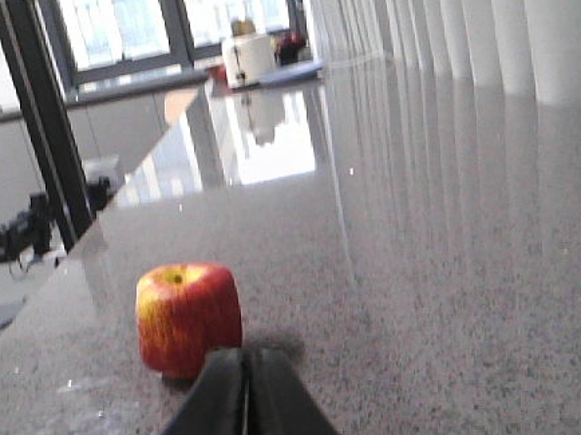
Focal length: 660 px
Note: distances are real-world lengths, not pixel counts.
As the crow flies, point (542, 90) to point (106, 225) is 699 millimetres.
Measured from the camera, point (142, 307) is 389 millimetres away.
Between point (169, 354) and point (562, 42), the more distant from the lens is point (562, 42).
